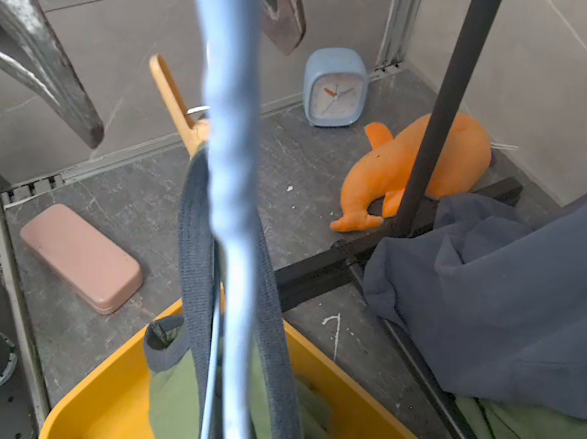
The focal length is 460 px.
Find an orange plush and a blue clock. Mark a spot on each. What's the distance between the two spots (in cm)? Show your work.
Orange plush: at (380, 176), depth ≈ 60.7 cm
Blue clock: at (334, 69), depth ≈ 66.4 cm
Offset in the image plane ≈ 16.3 cm
Depth offset = 66.4 − 60.7 = 5.7 cm
Distance = √(offset in the image plane² + depth offset²) = √(16.3² + 5.7²) = 17.3 cm
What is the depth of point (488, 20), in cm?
36.8
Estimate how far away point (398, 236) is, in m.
0.568
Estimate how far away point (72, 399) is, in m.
0.421
